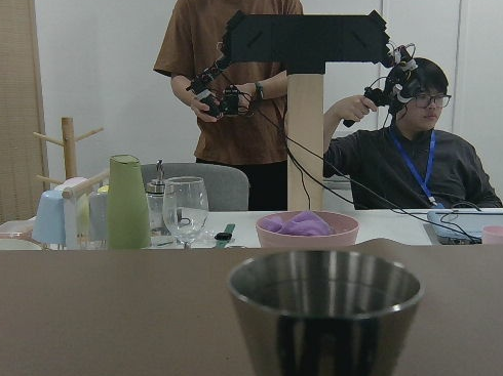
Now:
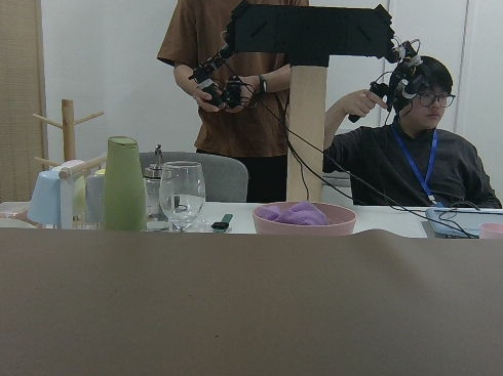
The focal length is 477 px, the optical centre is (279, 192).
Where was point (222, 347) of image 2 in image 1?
[233, 370]
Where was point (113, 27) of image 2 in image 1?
[108, 39]
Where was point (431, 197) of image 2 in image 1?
[431, 198]
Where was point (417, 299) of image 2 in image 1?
[423, 311]
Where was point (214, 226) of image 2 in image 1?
[217, 238]
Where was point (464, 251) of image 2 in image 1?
[468, 258]
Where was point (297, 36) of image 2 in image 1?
[292, 45]
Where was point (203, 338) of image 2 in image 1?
[214, 361]
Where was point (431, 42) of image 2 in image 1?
[425, 43]
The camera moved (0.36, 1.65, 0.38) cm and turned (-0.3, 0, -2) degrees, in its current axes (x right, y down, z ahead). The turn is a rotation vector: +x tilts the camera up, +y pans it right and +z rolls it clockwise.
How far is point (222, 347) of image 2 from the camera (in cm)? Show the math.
Match in image 1: (233, 370)
Lens distortion: small
Corrected for the turn = (233, 370) rotated by (0.3, 0, 2) degrees = (227, 365)
Shift in y = 365 - 347 = 18 px
Pixels from centre = 365 - 192 = 173 px
Depth = (focal length · move down - pixels from centre · move ahead) / shift = (477 · 1.65 - 173 · 0.38) / 18 = (787.05 - 65.74) / 18 = 721.31 / 18 = 40.1 cm
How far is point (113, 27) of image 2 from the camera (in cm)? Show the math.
Match in image 1: (108, 39)
Lens distortion: small
Corrected for the turn = (108, 39) rotated by (0.3, 0, 2) degrees = (113, 30)
Shift in y = 30 - 27 = 3 px, too small to triangulate
Estimated depth ≈ 240.6 cm
